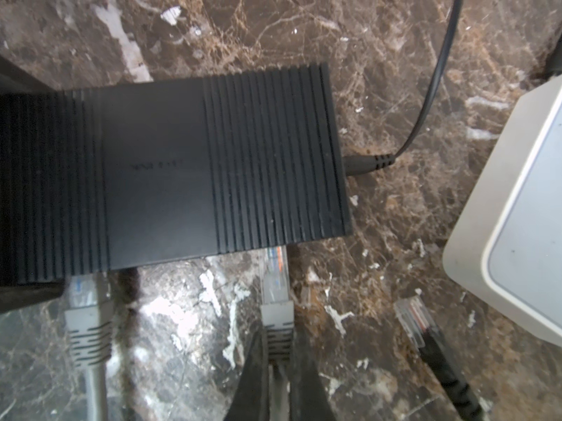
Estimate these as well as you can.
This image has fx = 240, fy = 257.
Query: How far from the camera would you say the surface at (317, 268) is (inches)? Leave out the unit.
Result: 4.5
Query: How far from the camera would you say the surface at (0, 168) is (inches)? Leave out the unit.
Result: 3.3
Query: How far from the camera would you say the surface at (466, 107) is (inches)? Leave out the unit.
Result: 4.9
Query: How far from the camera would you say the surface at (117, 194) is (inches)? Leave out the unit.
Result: 3.4
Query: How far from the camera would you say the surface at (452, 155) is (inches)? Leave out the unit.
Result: 4.8
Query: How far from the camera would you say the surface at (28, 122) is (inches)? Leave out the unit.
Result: 3.4
